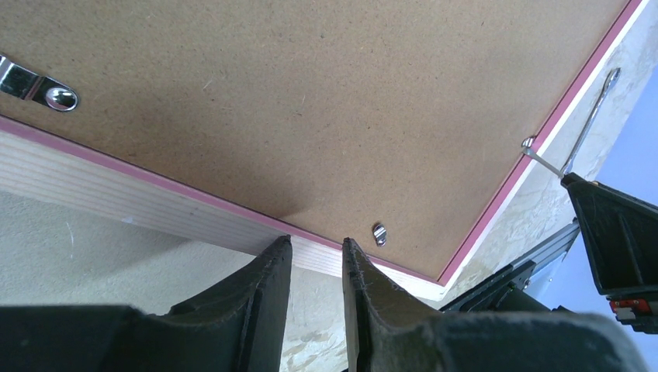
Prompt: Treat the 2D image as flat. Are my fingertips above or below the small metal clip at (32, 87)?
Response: below

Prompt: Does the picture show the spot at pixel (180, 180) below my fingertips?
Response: no

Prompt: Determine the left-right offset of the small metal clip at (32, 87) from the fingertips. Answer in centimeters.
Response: 7 to the left

